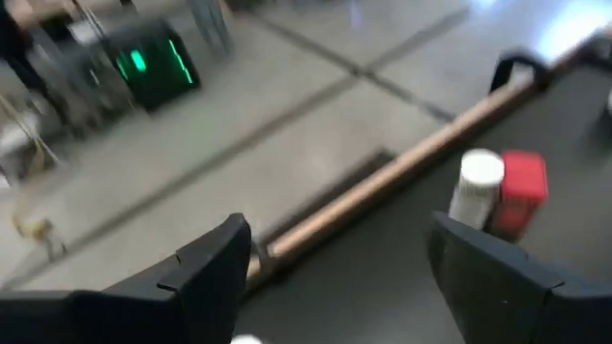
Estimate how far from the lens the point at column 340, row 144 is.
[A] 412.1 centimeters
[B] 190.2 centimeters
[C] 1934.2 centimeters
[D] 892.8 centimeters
B
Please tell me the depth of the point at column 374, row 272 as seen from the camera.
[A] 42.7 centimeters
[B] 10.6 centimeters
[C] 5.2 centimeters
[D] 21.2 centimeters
A
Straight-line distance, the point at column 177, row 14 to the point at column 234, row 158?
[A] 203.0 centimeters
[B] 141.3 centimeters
A
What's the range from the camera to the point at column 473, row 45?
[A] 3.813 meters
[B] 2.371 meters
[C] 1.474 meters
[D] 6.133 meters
B
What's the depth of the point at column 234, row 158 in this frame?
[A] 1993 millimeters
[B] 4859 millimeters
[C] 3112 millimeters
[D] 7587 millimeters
A
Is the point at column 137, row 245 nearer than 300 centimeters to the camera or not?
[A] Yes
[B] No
A
